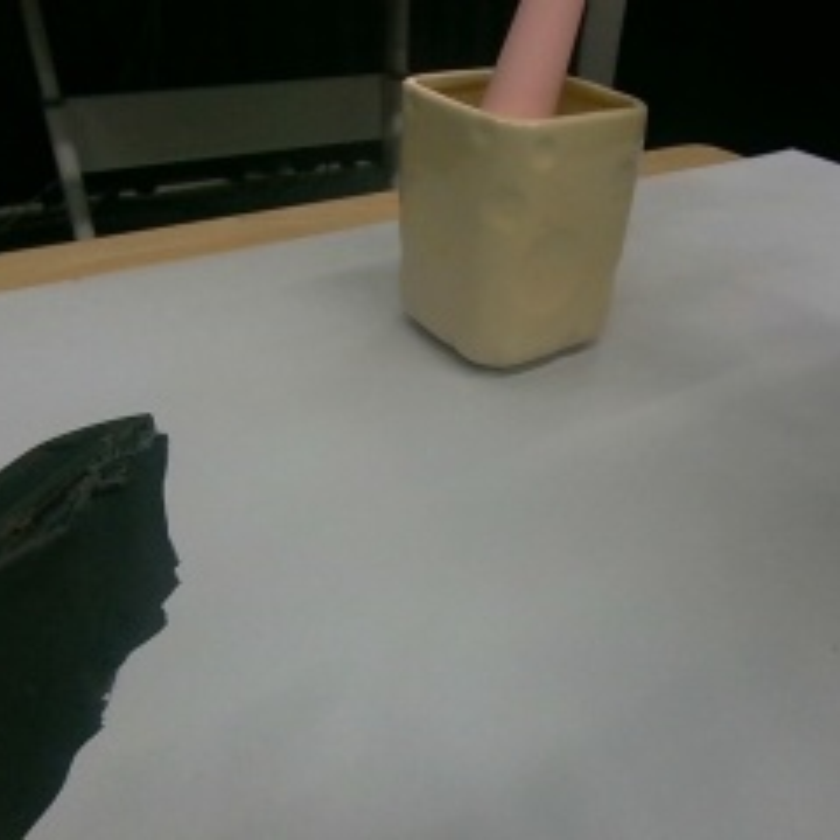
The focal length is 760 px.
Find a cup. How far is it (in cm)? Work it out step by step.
Position in the image: (519, 211)
Edge pixels: (512, 367), (524, 122)
Size in the image = √((524 - 512)² + (367 - 122)²) = 245 px
Actual size ≈ 10.3 cm
Distance from the camera = focal length · actual size / size in the image = 760 · 10.3 / 245 = 32.0 cm
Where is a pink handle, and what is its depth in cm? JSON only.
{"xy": [540, 50], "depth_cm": 30.2}
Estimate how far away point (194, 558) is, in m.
0.243
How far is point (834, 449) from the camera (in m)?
0.314
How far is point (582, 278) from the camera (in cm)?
33.2
